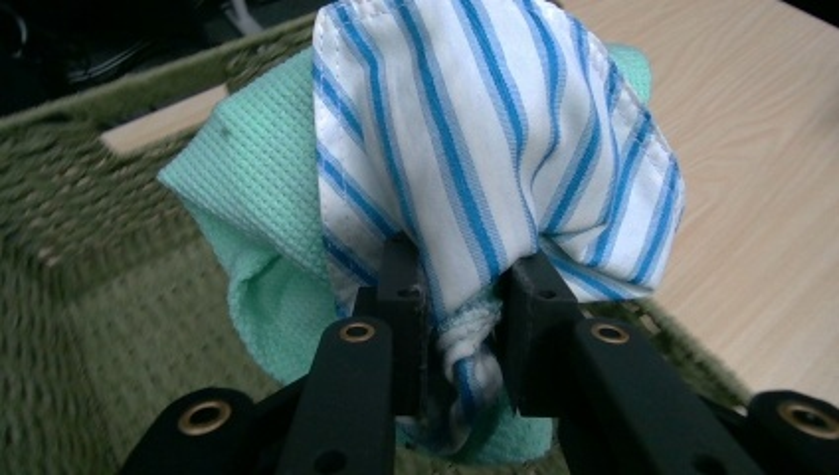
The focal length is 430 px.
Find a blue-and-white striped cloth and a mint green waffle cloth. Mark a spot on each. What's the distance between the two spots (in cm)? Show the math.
Blue-and-white striped cloth: at (493, 151), depth ≈ 8.6 cm
Mint green waffle cloth: at (240, 177), depth ≈ 9.9 cm
Gap across the image ≈ 5.6 cm
Depth gap = 9.9 - 8.6 = 1.3 cm
Total distance = √(gap across the image² + depth gap²) = √(5.6² + 1.3²) = 5.7 cm
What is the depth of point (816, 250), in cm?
33.8
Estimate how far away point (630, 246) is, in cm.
10.4
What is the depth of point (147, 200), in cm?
31.3
